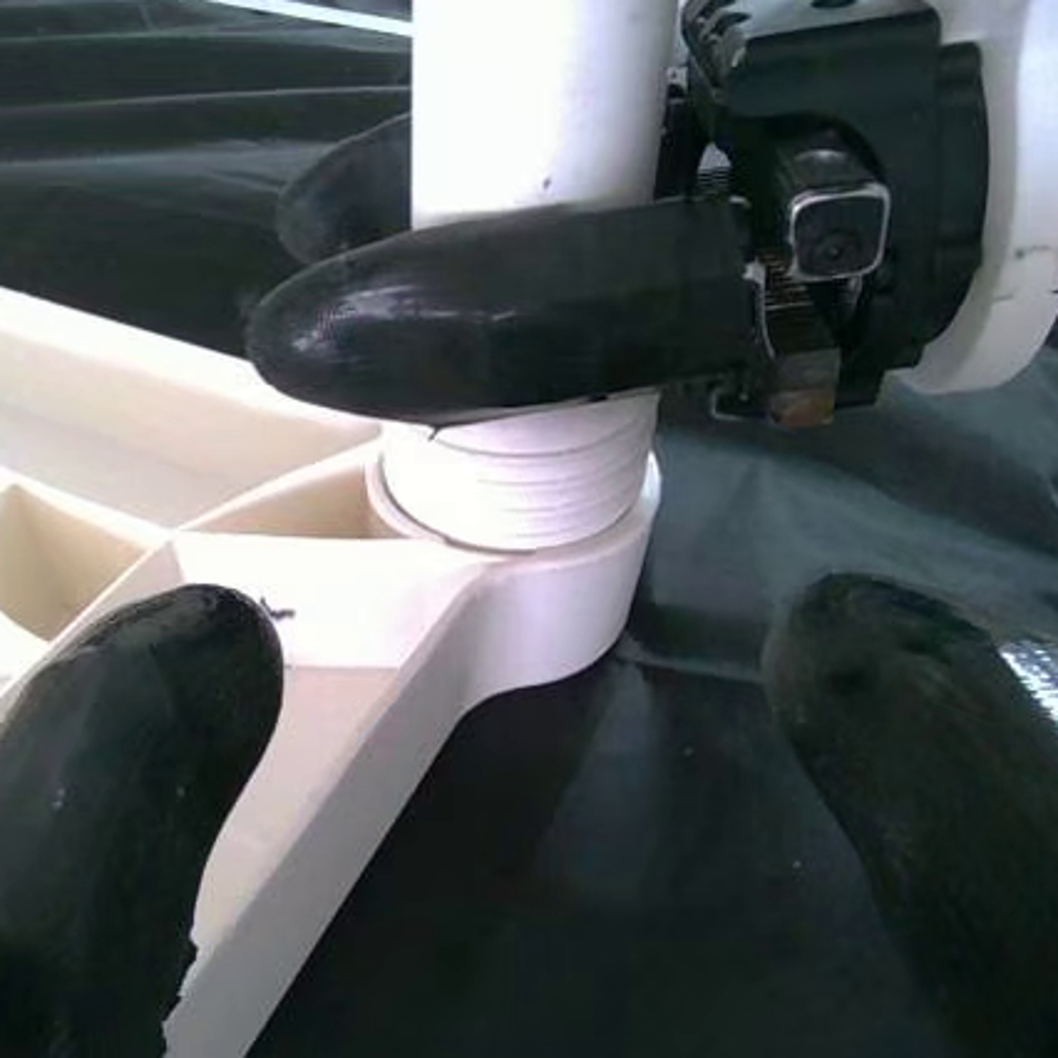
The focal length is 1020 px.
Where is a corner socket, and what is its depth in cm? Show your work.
Position in the image: (510, 520)
Opposite edges: (371, 498), (645, 466)
Apparent size = sqrt((645 - 371)^2 + (498 - 466)^2) = 276 px
True size: about 4.9 cm
Depth = focal length * true size / apparent size = 1020 * 4.9 / 276 = 18.1 cm
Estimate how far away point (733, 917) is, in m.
0.179
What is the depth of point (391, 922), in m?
0.178
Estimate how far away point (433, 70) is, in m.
0.129
